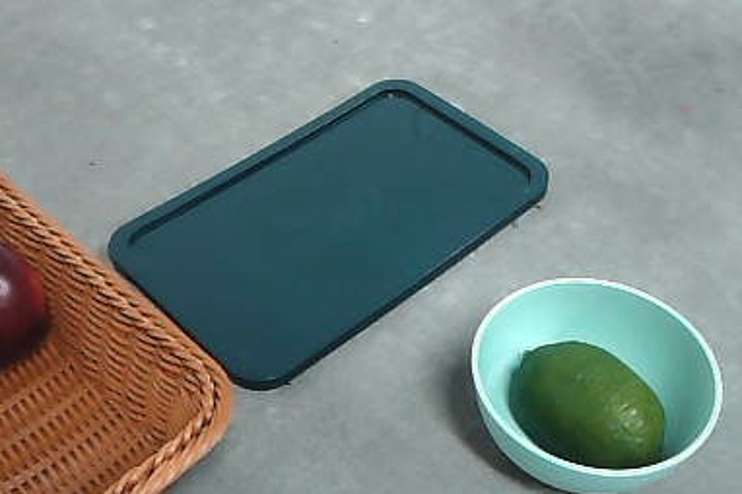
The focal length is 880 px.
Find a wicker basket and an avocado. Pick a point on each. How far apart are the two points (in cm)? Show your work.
Wicker basket: at (63, 442), depth ≈ 45.3 cm
Avocado: at (585, 409), depth ≈ 44.1 cm
Difference across the image ≈ 26.5 cm
Depth difference = 45.3 − 44.1 = 1.2 cm
Straight-line distance = √(difference across the image² + depth difference²) = √(26.5² + 1.2²) = 26.5 cm
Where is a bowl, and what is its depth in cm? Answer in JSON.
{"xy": [612, 316], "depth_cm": 48.0}
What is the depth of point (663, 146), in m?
0.605
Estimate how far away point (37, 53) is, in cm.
67.9
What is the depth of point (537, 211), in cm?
57.1
